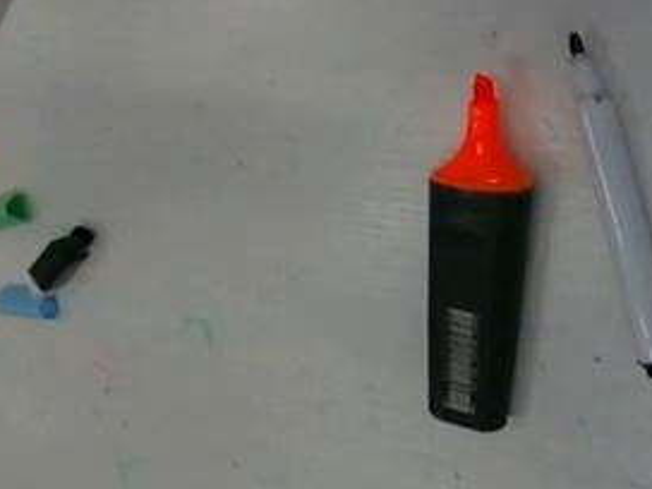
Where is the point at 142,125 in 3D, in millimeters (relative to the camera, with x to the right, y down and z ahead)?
(-64, -41, 330)

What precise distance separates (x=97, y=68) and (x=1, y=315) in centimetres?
13.5

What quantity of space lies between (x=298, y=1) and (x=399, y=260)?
81 mm

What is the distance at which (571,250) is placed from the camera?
0.259m

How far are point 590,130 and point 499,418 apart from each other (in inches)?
3.34

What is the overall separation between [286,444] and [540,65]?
0.514 feet

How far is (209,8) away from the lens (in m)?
0.300

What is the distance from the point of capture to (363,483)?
1.049ft

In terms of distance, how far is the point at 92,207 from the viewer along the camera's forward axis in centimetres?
35.5

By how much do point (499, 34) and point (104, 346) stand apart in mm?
201

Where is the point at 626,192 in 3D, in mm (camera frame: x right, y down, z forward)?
(72, -12, 243)

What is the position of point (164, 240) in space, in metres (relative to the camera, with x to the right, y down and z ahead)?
(-0.059, -0.001, 0.339)

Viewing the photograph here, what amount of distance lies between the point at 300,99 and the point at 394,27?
37 mm

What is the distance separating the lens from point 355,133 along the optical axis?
11.22 inches

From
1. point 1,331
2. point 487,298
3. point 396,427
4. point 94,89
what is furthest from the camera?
point 1,331

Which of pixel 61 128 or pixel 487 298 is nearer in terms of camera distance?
pixel 487 298

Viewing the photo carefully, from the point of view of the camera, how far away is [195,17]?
0.304m

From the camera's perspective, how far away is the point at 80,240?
353mm

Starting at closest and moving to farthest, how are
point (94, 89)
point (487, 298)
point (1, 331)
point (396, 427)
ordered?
point (487, 298), point (396, 427), point (94, 89), point (1, 331)

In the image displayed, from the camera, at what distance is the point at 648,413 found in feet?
0.854

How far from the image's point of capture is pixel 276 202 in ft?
1.009

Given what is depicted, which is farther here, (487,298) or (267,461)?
(267,461)

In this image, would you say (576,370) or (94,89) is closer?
(576,370)
